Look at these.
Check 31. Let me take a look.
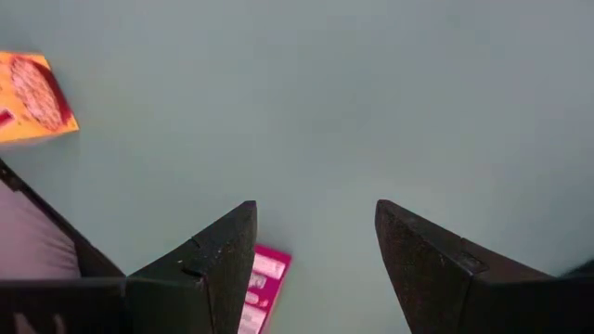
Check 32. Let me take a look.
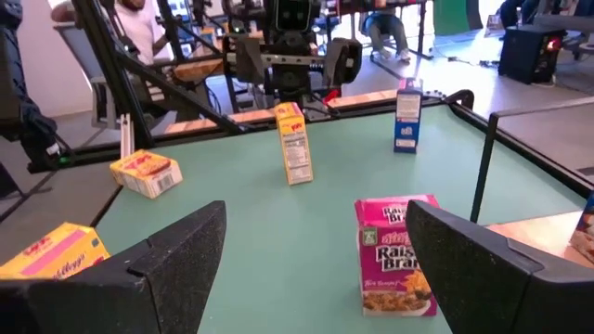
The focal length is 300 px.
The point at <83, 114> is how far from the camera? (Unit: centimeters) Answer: Approximately 363.1 centimeters
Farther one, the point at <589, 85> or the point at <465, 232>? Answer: The point at <589, 85>
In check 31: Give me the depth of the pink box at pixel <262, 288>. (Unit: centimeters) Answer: Approximately 22.7 centimeters
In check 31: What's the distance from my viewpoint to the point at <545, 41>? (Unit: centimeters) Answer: Approximately 20.8 centimeters
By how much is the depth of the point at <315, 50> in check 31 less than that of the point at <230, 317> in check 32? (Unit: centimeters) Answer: 9.8 centimeters
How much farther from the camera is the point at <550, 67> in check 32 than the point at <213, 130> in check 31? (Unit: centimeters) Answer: 249.4 centimeters
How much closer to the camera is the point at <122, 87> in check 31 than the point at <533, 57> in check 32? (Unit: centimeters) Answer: 244.3 centimeters
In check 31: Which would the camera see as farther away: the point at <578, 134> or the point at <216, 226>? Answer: The point at <578, 134>
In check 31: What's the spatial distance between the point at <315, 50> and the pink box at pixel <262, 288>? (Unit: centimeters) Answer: Approximately 18.8 centimeters
